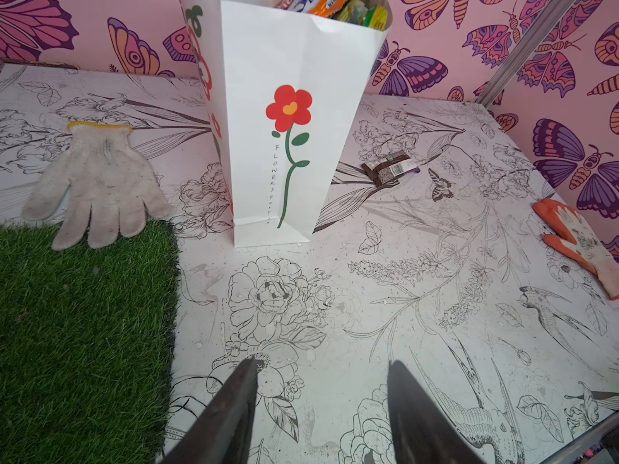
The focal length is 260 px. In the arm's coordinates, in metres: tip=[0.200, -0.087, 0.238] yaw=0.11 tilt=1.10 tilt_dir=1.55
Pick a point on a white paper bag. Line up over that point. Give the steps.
White paper bag: pixel (285, 65)
Where the gripper would land: (264, 410)
Offset right in the image ≈ -0.026 m (as if seen from straight overhead; perspective puts the point's pixel right of the landing spot)
Offset up in the image ≈ 0.187 m
Image right, in the arm's axes = (cos(yaw), sin(yaw)) = (cos(0.11), sin(0.11)) = (0.994, 0.110)
Image up, in the arm's axes = (-sin(yaw), cos(yaw)) = (-0.110, 0.994)
Move = offset right × image right + offset up × image up = -0.026 × (0.994, 0.110) + 0.187 × (-0.110, 0.994) = (-0.046, 0.183) m
Target = tip + move = (0.200, -0.087) + (-0.046, 0.183) = (0.154, 0.096) m
Length of the move = √((-0.046)² + 0.183²) = 0.189 m
Lined up before moving (within 0.02 m)? 0.189 ≥ 0.02, so no
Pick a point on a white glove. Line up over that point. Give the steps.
White glove: pixel (107, 173)
Where the gripper would land: (264, 410)
Offset right in the image ≈ -0.246 m
Offset up in the image ≈ 0.259 m
Image right, in the arm's axes = (cos(yaw), sin(yaw)) = (cos(0.11), sin(0.11)) = (0.994, 0.110)
Image up, in the arm's axes = (-sin(yaw), cos(yaw)) = (-0.110, 0.994)
Move = offset right × image right + offset up × image up = -0.246 × (0.994, 0.110) + 0.259 × (-0.110, 0.994) = (-0.273, 0.230) m
Target = tip + move = (0.200, -0.087) + (-0.273, 0.230) = (-0.073, 0.143) m
Length of the move = √((-0.273)² + 0.230²) = 0.357 m
Lined up before moving (within 0.02 m)? 0.357 ≥ 0.02, so no
